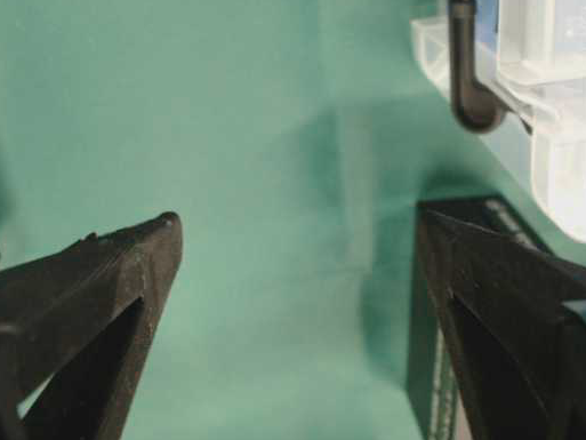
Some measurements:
Operator: distance from camera to the spot at (x=280, y=12)?
[1] 34.4 centimeters
[2] 16.8 centimeters
[3] 8.2 centimeters
[4] 4.0 centimeters
Robot: 1
Operator: Now find how far the spot at (x=280, y=12) is from the spot at (x=215, y=373).
[1] 73.0 centimeters
[2] 22.2 centimeters
[3] 40.3 centimeters
[4] 132.3 centimeters
Robot: 2
Operator: Which one is closer up, the spot at (x=146, y=137) or the spot at (x=215, y=373)?
[1] the spot at (x=215, y=373)
[2] the spot at (x=146, y=137)
Robot: 2
Operator: Need depth of the spot at (x=579, y=122) from the camera.
[1] 14.7 centimeters
[2] 21.5 centimeters
Robot: 2
Operator: Need the camera-distance difference: the spot at (x=187, y=176) minus the spot at (x=548, y=120).
[1] 16.1 centimeters
[2] 24.3 centimeters
Robot: 1
